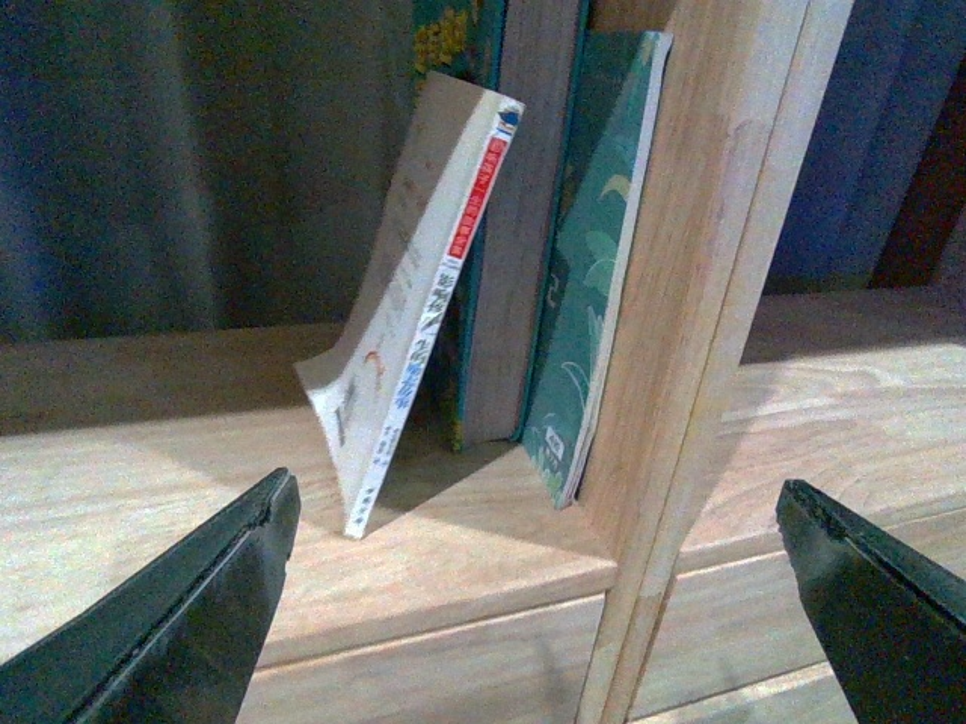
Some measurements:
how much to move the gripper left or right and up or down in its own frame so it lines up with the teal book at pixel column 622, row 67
right by 46 mm; up by 55 mm
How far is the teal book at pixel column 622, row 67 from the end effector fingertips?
~199 mm
